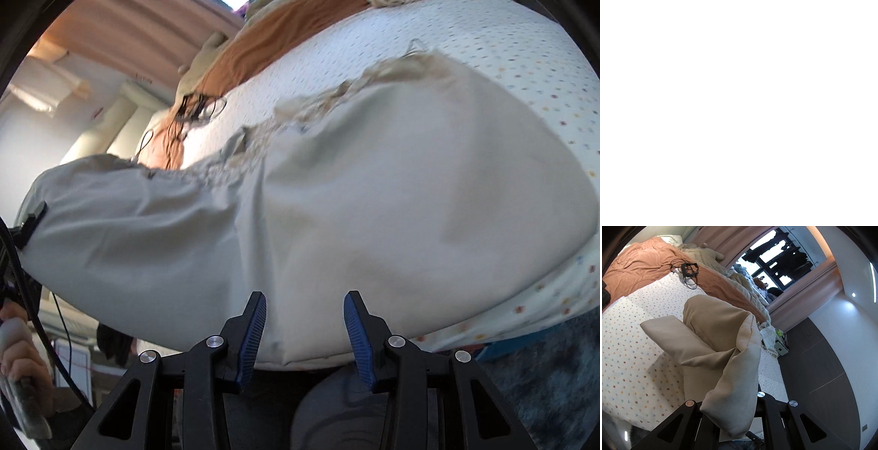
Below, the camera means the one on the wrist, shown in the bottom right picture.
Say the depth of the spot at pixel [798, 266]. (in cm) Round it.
Somewhere near 144 cm.
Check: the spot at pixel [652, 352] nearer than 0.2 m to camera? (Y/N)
N
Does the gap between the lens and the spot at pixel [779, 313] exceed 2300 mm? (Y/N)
N
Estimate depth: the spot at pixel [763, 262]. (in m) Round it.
Around 1.90 m.
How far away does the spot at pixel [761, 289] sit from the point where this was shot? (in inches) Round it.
Maybe 82 in.
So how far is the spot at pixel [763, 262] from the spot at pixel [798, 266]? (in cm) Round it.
It comes to 86 cm.
